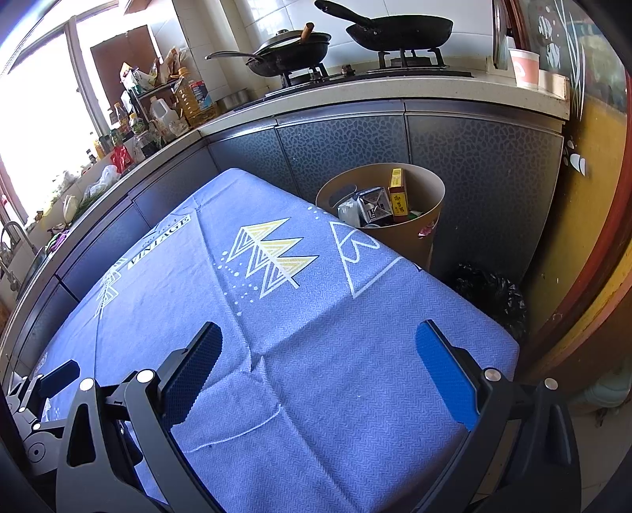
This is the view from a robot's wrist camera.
Q1. Depth comparison between the bin at (410, 236) and the blue tablecloth at (324, 355): which is farther? Tell me briefly.
A1. The bin is the farther one.

Q2. Which has the larger depth value, the surface at (128, 291) or the surface at (448, 371)? Tell me briefly.
A2. The surface at (128, 291) is further.

Q3. I want to know how far the bin at (410, 236) is from the yellow box at (397, 191). Tell me briefly.
A3. Around 7.6 cm.

Q4. Estimate the camera's range to the yellow box at (397, 191). Tell me briefly.
A4. Approximately 34.1 cm.

